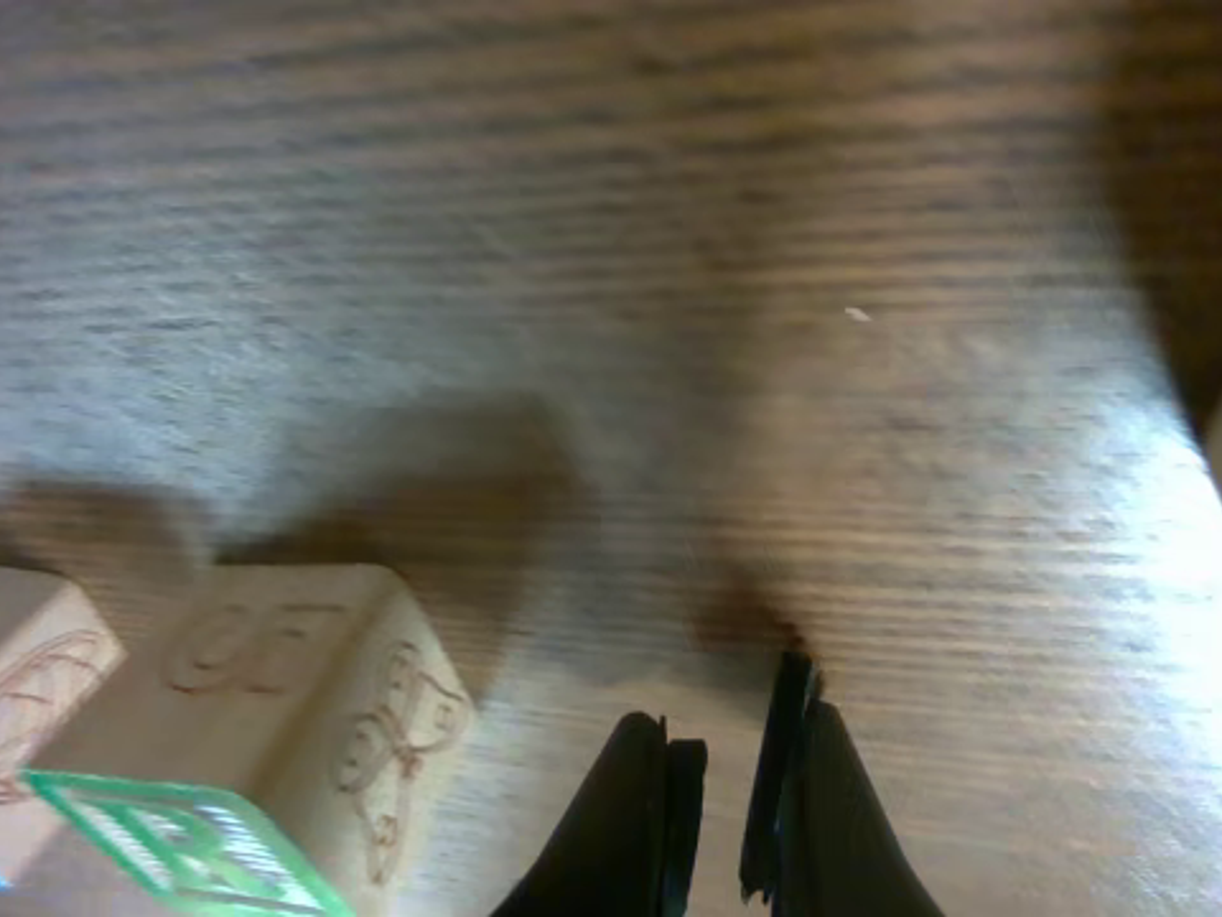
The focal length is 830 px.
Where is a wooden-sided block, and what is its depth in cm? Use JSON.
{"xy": [250, 765], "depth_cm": 7.7}
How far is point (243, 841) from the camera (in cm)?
7.9
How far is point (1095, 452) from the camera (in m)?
0.071
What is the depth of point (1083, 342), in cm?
6.5
